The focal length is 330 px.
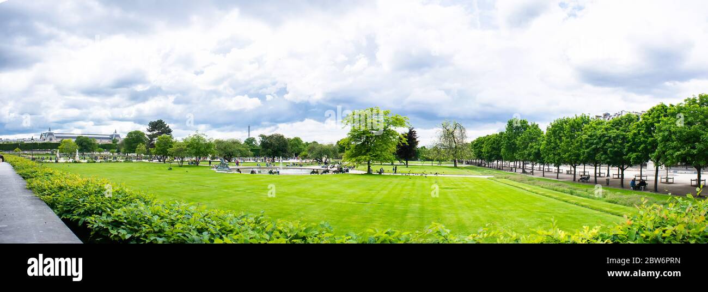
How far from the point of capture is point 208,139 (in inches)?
2803

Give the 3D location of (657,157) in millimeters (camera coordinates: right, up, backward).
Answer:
(27794, -1072, -30062)

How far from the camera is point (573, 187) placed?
117 ft

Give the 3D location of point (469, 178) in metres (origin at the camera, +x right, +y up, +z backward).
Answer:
(14.80, -4.14, -42.00)

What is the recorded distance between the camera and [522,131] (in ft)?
232

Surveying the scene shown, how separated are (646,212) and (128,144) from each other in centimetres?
8521

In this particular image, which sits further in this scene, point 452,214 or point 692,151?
point 692,151

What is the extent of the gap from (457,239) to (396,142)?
47.5 m

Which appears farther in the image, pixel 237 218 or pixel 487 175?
pixel 487 175

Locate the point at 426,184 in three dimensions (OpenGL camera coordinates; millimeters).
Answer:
(7389, -3902, -33375)

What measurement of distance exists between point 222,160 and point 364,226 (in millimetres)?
47380

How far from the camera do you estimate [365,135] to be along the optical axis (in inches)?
2002

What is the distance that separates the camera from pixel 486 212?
1717cm

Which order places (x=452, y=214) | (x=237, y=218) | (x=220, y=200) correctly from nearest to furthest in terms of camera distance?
1. (x=237, y=218)
2. (x=452, y=214)
3. (x=220, y=200)

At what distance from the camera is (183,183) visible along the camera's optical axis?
2870cm

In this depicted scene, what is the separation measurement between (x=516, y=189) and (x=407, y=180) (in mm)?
12545

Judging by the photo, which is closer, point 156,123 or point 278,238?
point 278,238

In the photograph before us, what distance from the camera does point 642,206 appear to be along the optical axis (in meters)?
5.98

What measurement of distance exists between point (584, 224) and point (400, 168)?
2278 inches

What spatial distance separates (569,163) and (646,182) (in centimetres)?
1575
